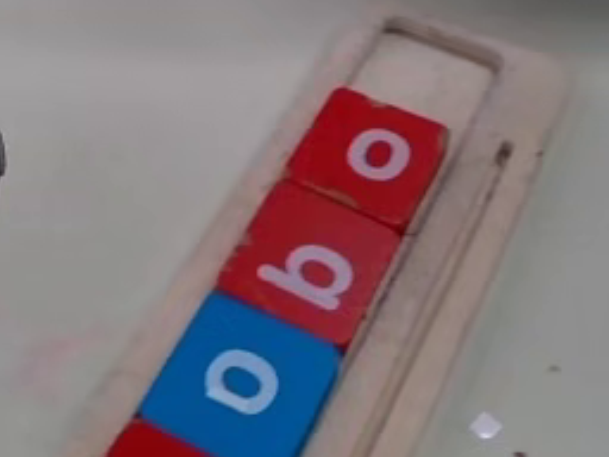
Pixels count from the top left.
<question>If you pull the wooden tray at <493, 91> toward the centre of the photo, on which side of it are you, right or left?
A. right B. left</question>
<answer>B</answer>
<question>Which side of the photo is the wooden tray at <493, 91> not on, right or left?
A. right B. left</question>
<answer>B</answer>
